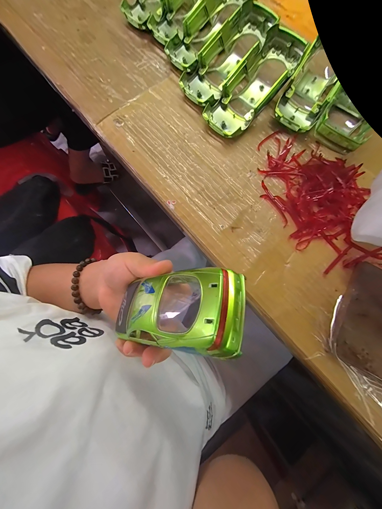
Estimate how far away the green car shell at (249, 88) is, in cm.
24.8
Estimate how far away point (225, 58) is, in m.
0.237
